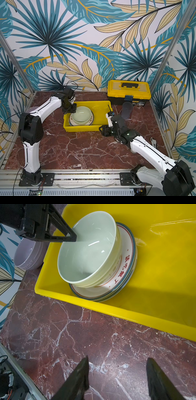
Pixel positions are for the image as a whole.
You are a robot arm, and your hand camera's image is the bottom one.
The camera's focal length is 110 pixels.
How far is the marble table seen at (x=81, y=331) to pixel (x=172, y=267), in mm? Number only. 268
Depth comparison between pixel (x=155, y=350) and pixel (x=64, y=376): which is farther? pixel (x=64, y=376)
At what distance from the camera does the marble table seen at (x=81, y=331) appear, in mm? Number only. 316
Guess how far pixel (x=147, y=225) is from the lens. Give it in mm. Number only. 258
Tell me: pixel (x=172, y=267) or pixel (x=66, y=335), which is nearer the camera? pixel (x=172, y=267)
Which of these two is further from the camera: pixel (x=111, y=290), pixel (x=85, y=362)? pixel (x=111, y=290)
Distance between pixel (x=155, y=350) and pixel (x=64, y=376) please
Give it in mm. Number only. 248
